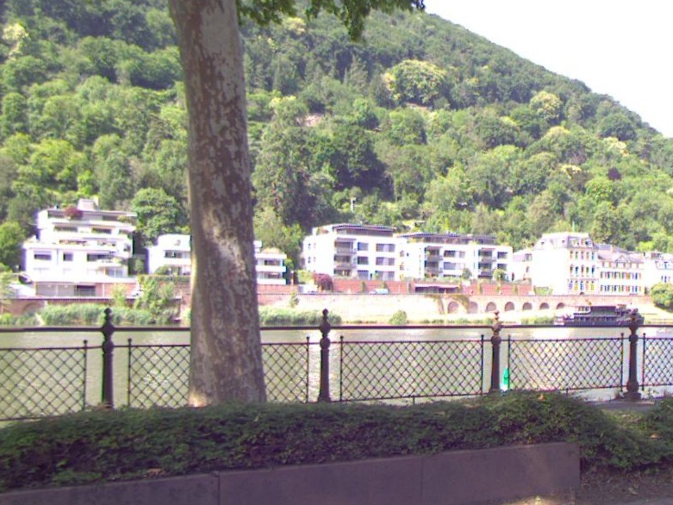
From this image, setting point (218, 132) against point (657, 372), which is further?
point (657, 372)

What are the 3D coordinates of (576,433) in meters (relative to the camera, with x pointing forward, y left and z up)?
(6.79, -1.99, -1.43)

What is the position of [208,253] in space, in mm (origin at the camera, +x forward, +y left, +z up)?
(7598, 1099, -21)

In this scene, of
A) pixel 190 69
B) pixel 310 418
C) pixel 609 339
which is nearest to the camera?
pixel 310 418

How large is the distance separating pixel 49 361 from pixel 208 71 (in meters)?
3.52

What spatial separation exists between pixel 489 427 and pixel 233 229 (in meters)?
2.78

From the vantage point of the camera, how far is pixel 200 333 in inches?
296

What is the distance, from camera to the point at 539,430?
6756 millimetres

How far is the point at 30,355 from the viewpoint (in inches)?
362

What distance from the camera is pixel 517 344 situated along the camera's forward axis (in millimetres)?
11525

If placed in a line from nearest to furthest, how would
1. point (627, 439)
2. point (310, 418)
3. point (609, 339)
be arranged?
1. point (310, 418)
2. point (627, 439)
3. point (609, 339)

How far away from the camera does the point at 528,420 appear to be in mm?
6636

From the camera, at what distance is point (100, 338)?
9.32 metres

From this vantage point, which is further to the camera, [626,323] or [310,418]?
[626,323]

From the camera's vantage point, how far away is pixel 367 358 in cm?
1057

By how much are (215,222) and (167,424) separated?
8.04 ft

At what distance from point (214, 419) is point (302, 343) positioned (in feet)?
15.1

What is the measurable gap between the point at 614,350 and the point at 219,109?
728 centimetres

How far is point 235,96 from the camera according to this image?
7.72 meters

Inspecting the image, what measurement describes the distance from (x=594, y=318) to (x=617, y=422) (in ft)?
17.5

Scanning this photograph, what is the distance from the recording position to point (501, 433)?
668cm

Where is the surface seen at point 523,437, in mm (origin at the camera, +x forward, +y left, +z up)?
(6716, -1517, -1445)

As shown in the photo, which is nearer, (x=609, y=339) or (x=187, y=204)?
(x=187, y=204)
